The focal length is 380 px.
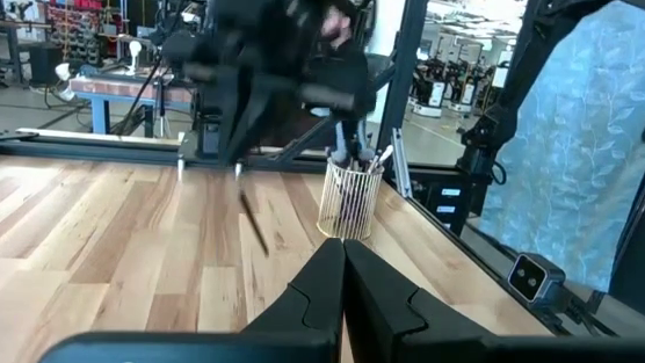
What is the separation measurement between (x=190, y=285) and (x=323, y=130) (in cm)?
44.9

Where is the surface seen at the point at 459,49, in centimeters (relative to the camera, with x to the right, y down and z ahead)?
(122.7, -117.9, 342.0)

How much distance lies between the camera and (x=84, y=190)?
0.547 m

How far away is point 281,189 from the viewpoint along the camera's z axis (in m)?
0.670

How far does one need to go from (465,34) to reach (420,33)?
119.89 inches

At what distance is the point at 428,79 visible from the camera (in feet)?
11.507

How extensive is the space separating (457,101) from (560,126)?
4.492 feet

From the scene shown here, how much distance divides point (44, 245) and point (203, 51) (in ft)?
0.940

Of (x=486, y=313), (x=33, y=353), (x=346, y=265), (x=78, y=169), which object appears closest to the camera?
(x=346, y=265)

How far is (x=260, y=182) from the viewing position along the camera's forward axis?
2.250 ft

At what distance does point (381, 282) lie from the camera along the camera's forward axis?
0.077 meters

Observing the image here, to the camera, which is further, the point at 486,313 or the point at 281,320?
the point at 486,313

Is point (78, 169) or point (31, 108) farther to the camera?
point (31, 108)

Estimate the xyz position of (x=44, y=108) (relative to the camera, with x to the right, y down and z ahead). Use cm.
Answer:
(-257.0, -67.5, 340.8)

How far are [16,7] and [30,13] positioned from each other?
12.8 cm

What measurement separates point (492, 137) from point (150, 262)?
29.21 inches

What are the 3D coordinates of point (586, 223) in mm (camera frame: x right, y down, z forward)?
(1491, 238, 2132)

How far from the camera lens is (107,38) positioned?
11.333ft

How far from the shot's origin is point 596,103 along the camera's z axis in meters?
2.058

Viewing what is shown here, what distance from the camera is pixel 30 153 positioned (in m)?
0.644

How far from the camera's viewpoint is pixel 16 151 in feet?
2.091

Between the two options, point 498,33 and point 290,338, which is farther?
point 498,33

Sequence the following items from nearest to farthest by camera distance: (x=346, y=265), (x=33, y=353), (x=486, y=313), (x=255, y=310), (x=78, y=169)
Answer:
(x=346, y=265) → (x=33, y=353) → (x=255, y=310) → (x=486, y=313) → (x=78, y=169)
